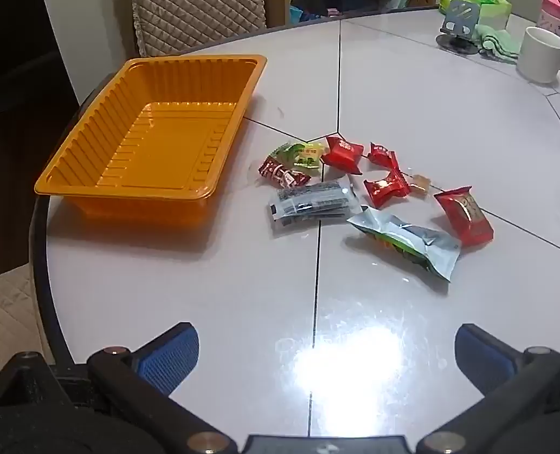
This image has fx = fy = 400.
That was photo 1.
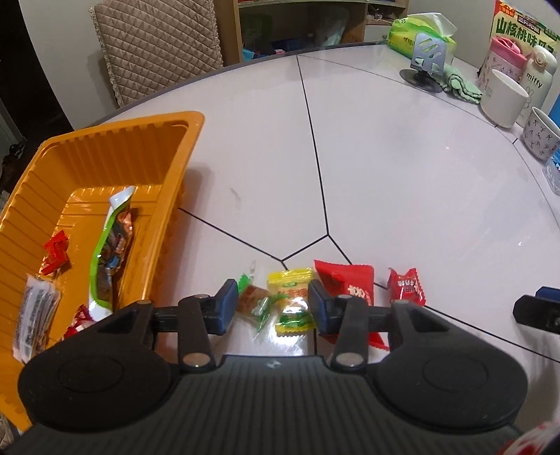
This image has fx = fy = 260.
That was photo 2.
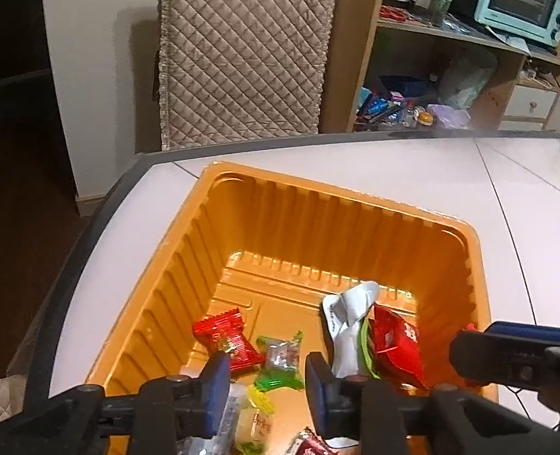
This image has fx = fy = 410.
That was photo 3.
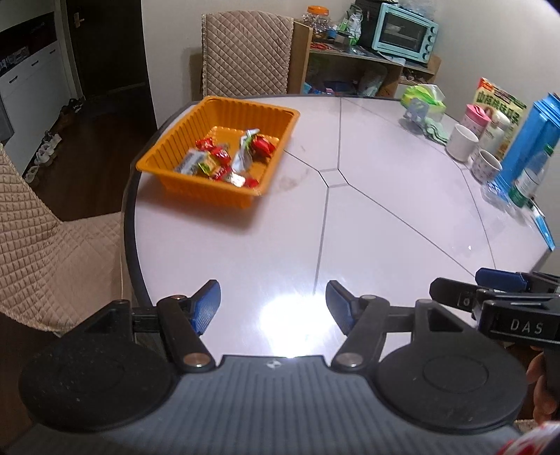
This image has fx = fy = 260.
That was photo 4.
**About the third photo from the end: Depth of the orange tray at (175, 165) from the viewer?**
roughly 0.167 m

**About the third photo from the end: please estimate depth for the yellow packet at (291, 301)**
roughly 0.167 m

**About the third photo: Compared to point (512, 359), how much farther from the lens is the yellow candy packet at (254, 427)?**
roughly 0.086 m

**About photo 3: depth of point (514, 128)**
roughly 1.234 m

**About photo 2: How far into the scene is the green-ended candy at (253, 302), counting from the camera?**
roughly 0.162 m

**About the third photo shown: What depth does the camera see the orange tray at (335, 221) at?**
roughly 0.308 m

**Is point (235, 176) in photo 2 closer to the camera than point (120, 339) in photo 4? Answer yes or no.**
no

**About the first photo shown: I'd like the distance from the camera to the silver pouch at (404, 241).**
roughly 0.364 m

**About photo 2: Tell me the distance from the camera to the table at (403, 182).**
roughly 0.241 m

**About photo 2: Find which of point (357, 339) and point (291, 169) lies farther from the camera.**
point (291, 169)

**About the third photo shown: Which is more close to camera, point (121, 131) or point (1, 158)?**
point (121, 131)

